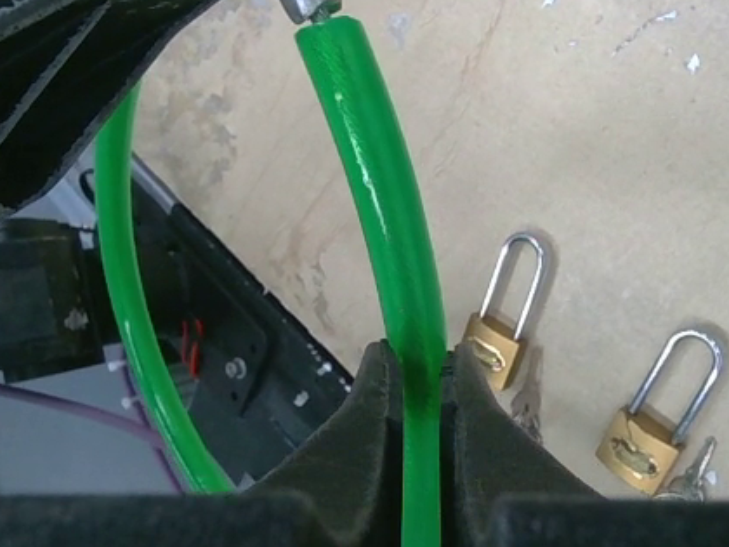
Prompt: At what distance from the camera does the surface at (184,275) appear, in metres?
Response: 0.509 m from the camera.

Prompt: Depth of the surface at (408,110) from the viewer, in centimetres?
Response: Looks like 37.9 cm.

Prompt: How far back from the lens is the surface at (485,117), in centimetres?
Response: It's roughly 34.8 cm from the lens.

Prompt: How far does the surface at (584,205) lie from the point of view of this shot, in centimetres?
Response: The camera is 31.9 cm from the surface at (584,205).

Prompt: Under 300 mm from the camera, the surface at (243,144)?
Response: No

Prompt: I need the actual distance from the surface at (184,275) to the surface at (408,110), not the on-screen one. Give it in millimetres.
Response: It's about 208 mm.

